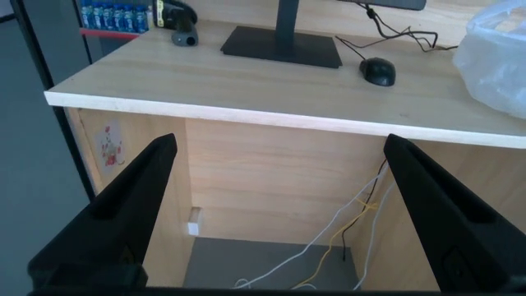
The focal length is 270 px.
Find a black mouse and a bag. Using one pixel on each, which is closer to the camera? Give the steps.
Black mouse: pixel (376, 68), depth ≈ 45.6 cm
Bag: pixel (490, 56), depth ≈ 41.0 cm
Compare the depths: 41.0 < 45.6
Closer: bag
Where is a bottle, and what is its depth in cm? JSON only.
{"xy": [141, 17], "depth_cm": 127.1}
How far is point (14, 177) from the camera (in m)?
1.460
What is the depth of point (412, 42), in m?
0.691
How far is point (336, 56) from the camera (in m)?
0.524
